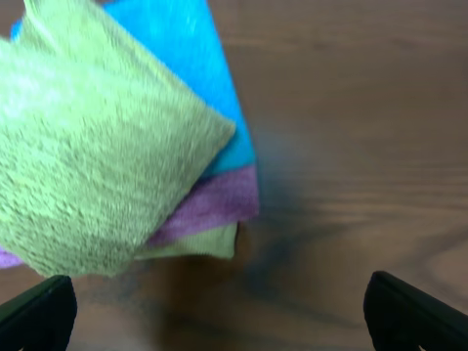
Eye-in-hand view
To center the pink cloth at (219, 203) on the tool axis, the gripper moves 0.3 cm right and 2.5 cm down.
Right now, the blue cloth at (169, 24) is 17.3 cm from the gripper tips.
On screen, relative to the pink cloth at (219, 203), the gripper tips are lower.
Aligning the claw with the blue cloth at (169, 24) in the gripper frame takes 2.9 cm left and 7.0 cm up.
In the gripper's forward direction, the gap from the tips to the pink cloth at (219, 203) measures 9.2 cm.
